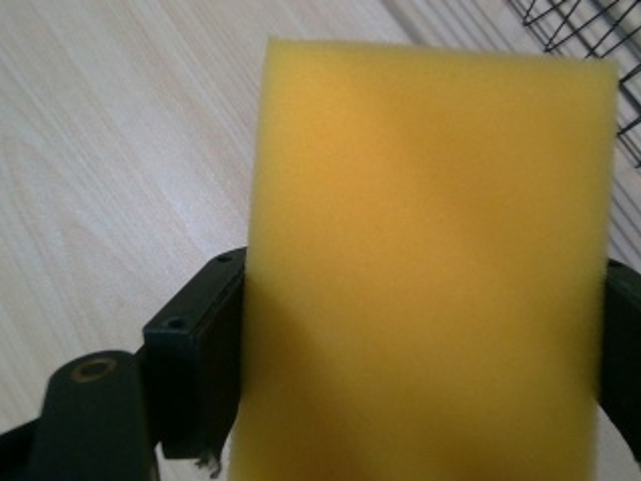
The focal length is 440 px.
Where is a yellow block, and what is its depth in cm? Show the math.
Pixel: (425, 245)
Endpoints: (250, 258), (602, 281)
Span in pixels = sqrt((602 - 250)^2 + (281 - 258)^2) = 353 px
Real span ≈ 6.7 cm
Distance from the camera = focal length * real span / span in pixels = 440 * 6.7 / 353 = 8.4 cm
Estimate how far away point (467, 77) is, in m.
0.080
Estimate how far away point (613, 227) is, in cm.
15.1
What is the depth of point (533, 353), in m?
0.080
